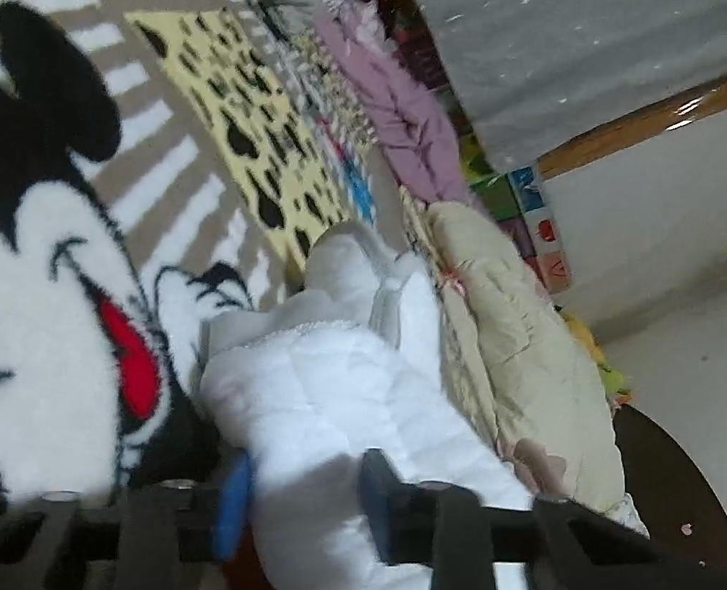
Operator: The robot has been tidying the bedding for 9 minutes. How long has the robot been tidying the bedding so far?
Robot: It has been tidying the bedding for 9 minutes.
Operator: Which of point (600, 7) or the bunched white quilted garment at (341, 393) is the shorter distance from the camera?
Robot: the bunched white quilted garment at (341, 393)
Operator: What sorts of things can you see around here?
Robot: There is a blanket with a cartoon mouse on it, a white quilted garment, a puffy cream bedding item, a bunched purple cloth and a dark gripper.
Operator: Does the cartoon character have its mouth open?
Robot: Yes, its mouth is open and shows red inside.
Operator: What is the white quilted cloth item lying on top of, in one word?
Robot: Blanket
